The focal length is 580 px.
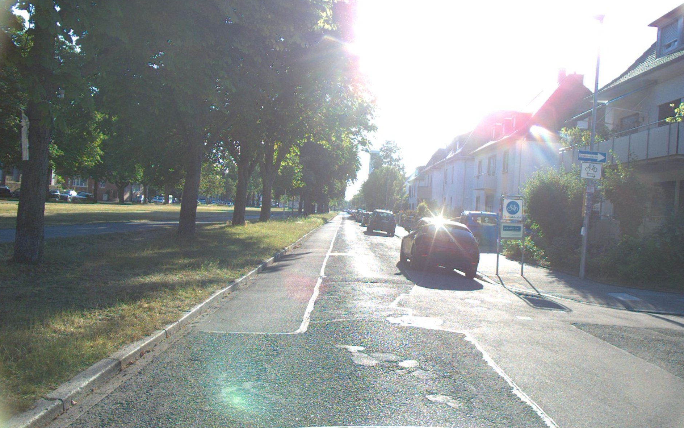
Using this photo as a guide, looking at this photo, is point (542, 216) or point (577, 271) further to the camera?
point (542, 216)

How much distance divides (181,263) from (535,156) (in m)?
33.1

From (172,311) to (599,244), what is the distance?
15193 mm

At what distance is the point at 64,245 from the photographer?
13.8 metres

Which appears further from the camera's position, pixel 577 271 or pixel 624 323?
pixel 577 271

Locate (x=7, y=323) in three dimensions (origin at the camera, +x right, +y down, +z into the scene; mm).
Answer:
(-3619, 1123, 6377)

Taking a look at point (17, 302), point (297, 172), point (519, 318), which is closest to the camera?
point (17, 302)

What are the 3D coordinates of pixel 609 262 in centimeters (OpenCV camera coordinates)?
(748, 131, 1625)

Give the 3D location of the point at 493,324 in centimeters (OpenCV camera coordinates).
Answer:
(213, 148, 822)

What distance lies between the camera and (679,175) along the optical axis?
20055mm

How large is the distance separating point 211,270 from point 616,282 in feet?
34.0

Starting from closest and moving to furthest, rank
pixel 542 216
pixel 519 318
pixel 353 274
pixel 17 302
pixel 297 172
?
pixel 17 302, pixel 519 318, pixel 353 274, pixel 542 216, pixel 297 172

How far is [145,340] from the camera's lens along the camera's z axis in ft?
21.2

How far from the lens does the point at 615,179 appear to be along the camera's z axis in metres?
17.7

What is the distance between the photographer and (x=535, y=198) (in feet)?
74.4

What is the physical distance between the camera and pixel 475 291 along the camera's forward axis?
11.9 meters

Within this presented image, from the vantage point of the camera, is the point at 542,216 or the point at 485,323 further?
the point at 542,216

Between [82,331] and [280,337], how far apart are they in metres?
2.22

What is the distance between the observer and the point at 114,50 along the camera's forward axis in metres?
10.5

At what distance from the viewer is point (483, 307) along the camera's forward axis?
376 inches

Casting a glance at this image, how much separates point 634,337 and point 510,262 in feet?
44.5

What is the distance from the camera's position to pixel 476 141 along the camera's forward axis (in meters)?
62.2

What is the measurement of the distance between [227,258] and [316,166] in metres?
53.3
